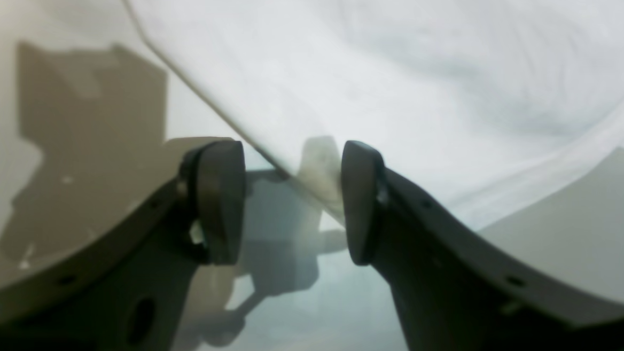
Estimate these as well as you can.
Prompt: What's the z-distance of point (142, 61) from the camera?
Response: 4.3 inches

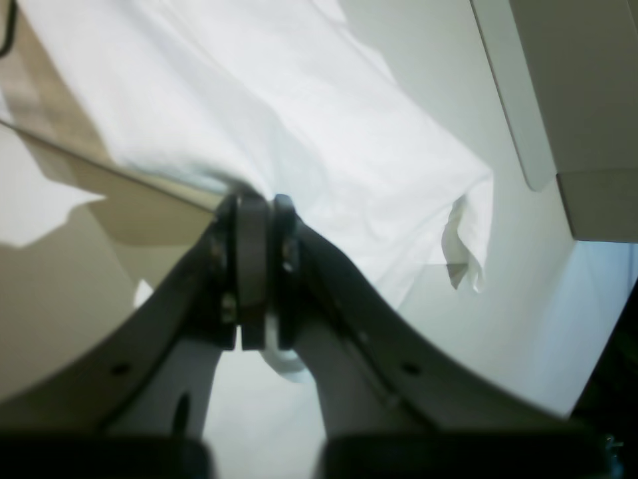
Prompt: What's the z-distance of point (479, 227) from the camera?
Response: 13.1 inches

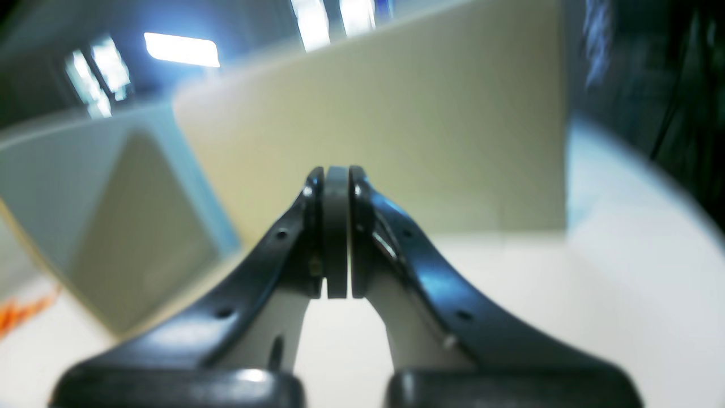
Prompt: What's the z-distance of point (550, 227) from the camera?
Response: 21.3 inches

